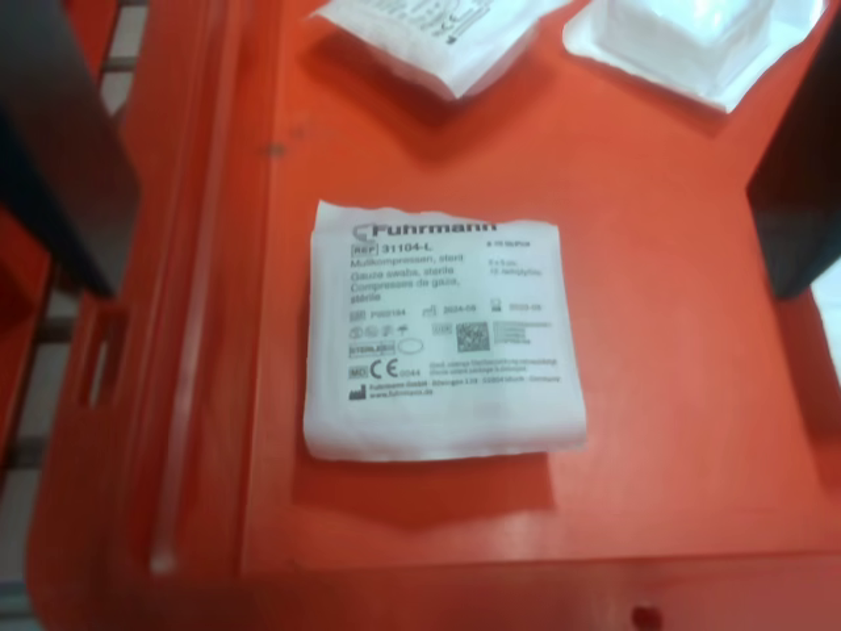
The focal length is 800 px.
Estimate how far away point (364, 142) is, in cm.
28.4
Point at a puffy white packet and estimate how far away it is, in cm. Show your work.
Pixel: (442, 355)
Opposite edges: (310, 330), (572, 342)
Span in pixels = √((572 − 310)² + (342 − 330)²) = 262 px
True span ≈ 6.9 cm
Depth = focal length × true span / span in pixels = 800 × 6.9 / 262 = 21.1 cm
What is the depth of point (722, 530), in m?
0.212
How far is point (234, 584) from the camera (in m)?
0.126
